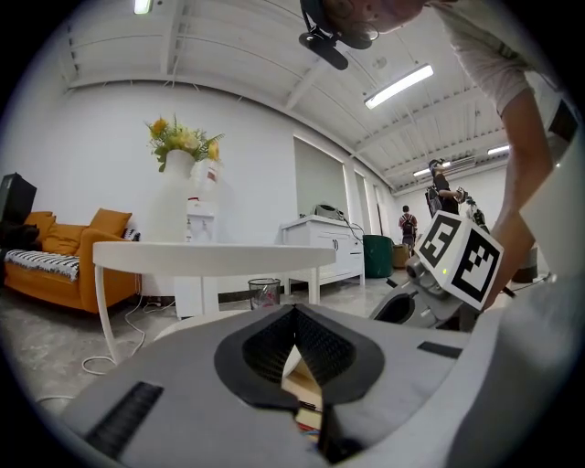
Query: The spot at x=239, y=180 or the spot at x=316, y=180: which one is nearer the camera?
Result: spot at x=239, y=180
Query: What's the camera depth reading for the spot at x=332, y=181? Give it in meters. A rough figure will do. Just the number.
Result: 2.6
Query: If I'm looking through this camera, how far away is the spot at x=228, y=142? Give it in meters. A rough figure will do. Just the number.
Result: 1.4
